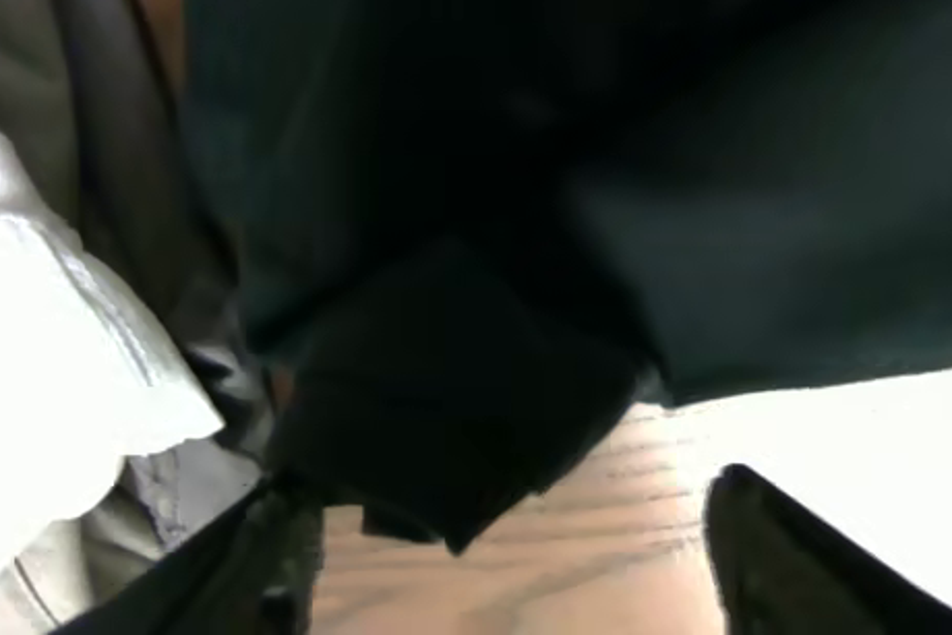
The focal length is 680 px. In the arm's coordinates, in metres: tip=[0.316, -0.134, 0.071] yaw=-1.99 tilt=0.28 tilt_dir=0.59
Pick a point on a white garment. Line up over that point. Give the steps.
White garment: pixel (21, 373)
Spot straight below the gripper: (582, 319)
Offset right in the picture: about -0.097 m
Offset up in the picture: about 0.003 m
Picture right, in the arm's axes = (cos(yaw), sin(yaw)) = (cos(-1.99), sin(-1.99)) = (-0.407, -0.913)
Picture up, in the arm's axes = (-sin(yaw), cos(yaw)) = (0.913, -0.407)
Move = offset right * picture right + offset up * picture up = -0.097 * (-0.407, -0.913) + 0.003 * (0.913, -0.407) = (0.042, 0.087) m
Target = tip + move = (0.316, -0.134) + (0.042, 0.087) = (0.358, -0.047) m
Distance to move = sqrt(0.042^2 + 0.087^2) = 0.097 m
Already lined up (within 0.02 m)? 0.097 >= 0.02, so no
